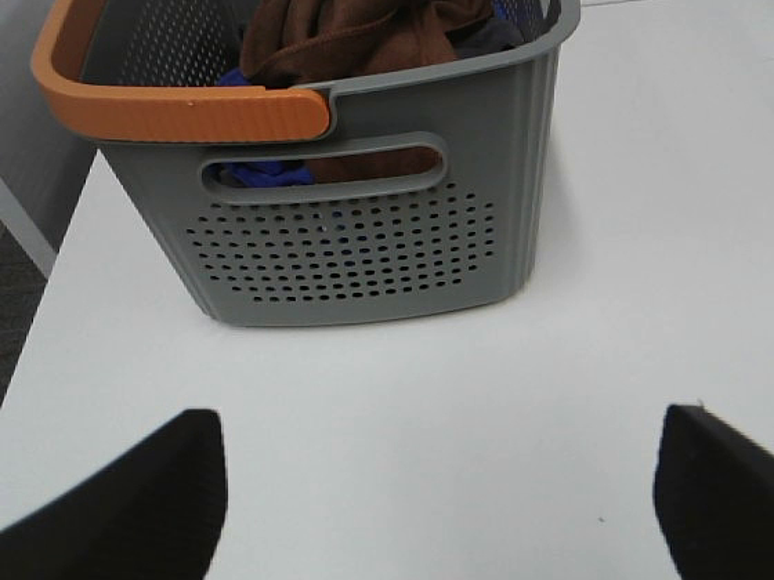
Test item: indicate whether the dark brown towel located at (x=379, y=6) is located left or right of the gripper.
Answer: left
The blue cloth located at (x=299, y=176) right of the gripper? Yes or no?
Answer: no
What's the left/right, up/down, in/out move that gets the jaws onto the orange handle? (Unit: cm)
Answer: left 8.6 cm, up 3.2 cm, forward 20.7 cm
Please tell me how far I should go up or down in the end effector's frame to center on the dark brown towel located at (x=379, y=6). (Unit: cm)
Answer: up 7.8 cm
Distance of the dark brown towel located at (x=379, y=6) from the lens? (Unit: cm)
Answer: 42.0 cm
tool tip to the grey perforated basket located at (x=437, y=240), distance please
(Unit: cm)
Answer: 27.7 cm
